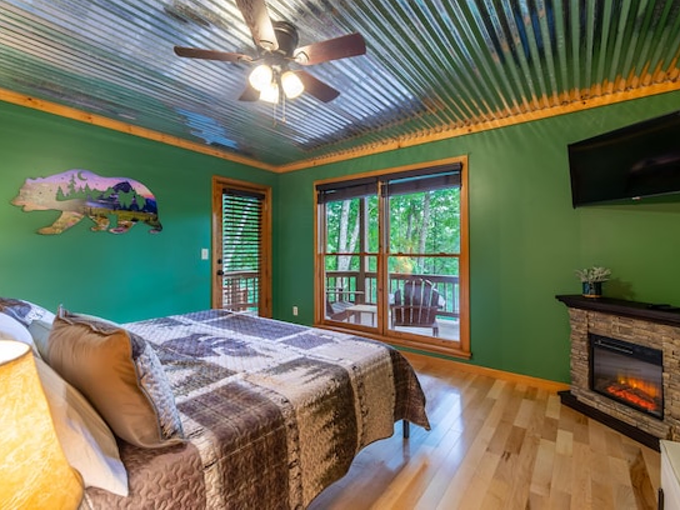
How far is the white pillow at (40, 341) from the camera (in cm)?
136.9
